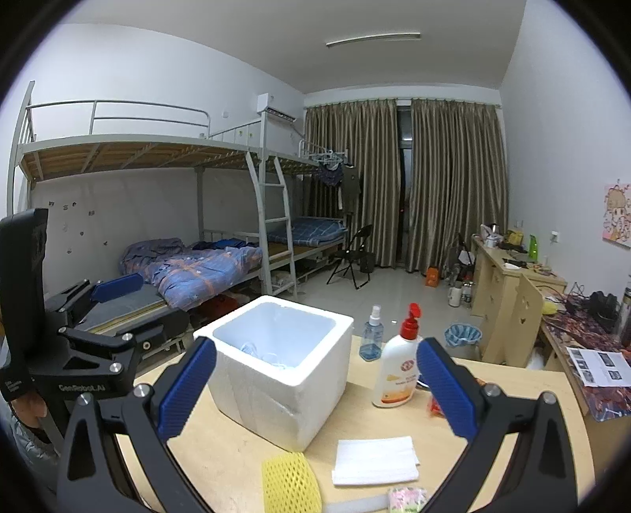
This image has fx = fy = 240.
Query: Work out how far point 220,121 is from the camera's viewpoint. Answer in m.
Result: 2.34
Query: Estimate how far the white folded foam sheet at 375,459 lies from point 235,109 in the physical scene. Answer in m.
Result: 3.36
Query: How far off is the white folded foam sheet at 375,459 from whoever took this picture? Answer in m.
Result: 0.25
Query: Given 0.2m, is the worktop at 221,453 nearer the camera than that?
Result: No
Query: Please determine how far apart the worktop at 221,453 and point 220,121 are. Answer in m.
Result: 3.07
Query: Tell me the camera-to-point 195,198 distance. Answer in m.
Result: 2.30
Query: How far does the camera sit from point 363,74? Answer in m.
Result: 2.72
